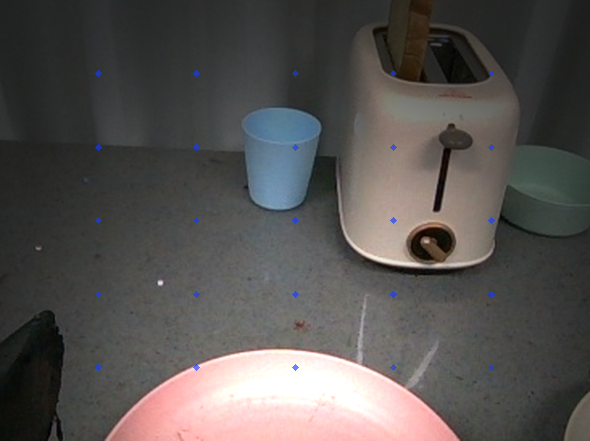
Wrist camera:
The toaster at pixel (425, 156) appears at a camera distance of 50.6 cm.
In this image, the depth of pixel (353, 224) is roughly 57.4 cm.
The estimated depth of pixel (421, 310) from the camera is 54.1 cm.
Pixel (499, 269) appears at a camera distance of 59.4 cm.
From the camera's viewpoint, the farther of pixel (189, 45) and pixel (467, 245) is pixel (189, 45).
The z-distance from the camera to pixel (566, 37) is 69.0 cm.
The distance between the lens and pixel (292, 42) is 69.8 cm.
